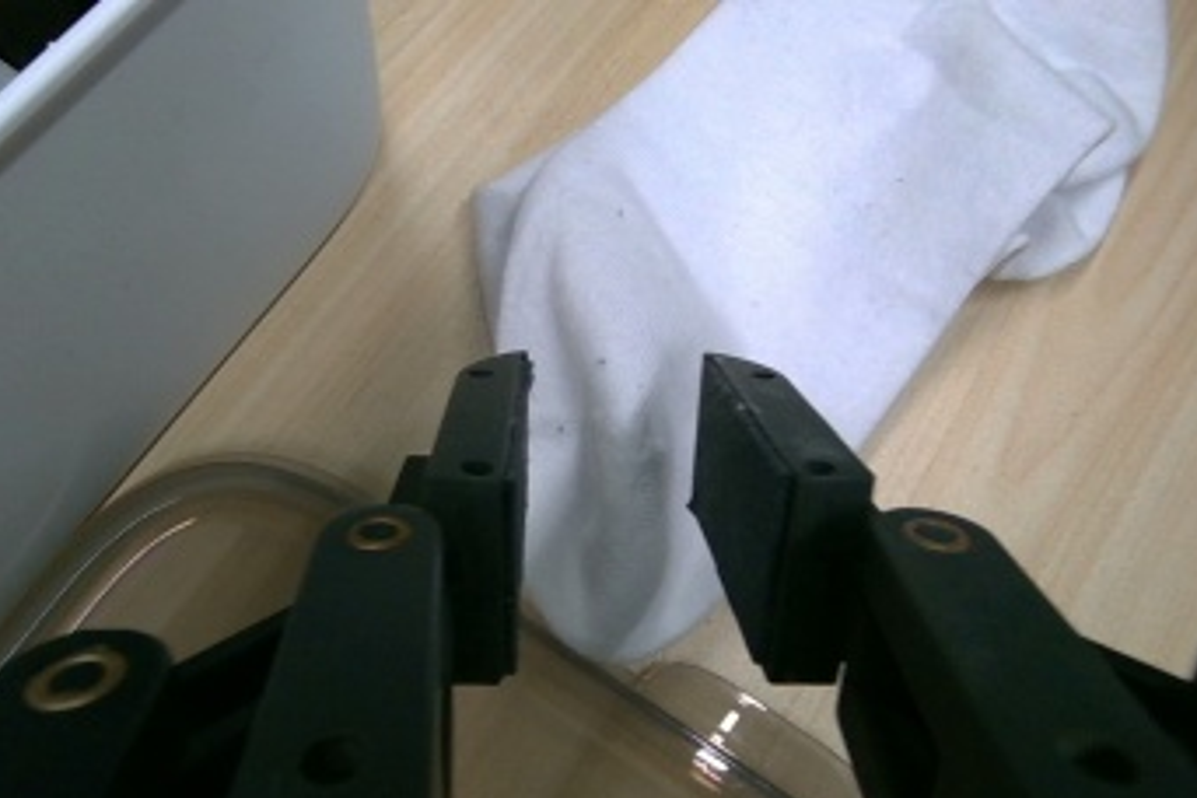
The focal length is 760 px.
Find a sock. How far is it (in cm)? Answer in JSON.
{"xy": [838, 211], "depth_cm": 15.2}
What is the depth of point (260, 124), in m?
0.109
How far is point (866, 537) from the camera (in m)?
0.073
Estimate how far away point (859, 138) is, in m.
0.155
